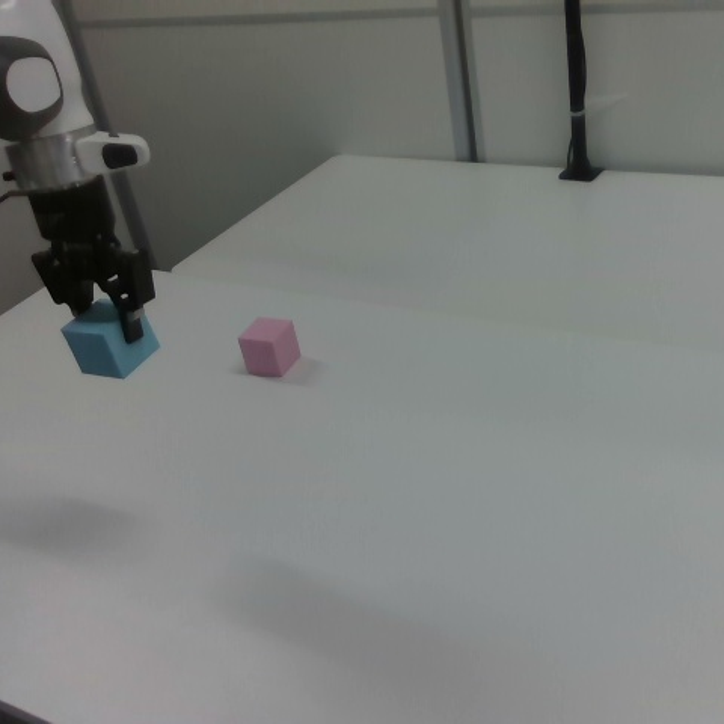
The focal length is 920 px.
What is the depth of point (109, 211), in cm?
93.8
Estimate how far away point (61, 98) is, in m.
0.84
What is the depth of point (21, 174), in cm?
88.9
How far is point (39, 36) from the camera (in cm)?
84.0
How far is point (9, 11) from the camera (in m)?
0.82
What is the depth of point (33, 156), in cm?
87.5
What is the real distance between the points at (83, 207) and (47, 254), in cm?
10.3
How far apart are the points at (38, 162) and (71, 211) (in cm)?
5.6
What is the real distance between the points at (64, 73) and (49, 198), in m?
0.12
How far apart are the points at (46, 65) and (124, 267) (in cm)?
20.6
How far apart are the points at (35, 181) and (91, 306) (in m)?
0.16
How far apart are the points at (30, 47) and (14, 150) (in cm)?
11.1
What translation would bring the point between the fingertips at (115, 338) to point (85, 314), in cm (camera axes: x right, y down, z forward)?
-3.1, -2.6, -0.6
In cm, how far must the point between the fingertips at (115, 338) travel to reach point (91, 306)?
4.4
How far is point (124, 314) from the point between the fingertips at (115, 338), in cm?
4.7
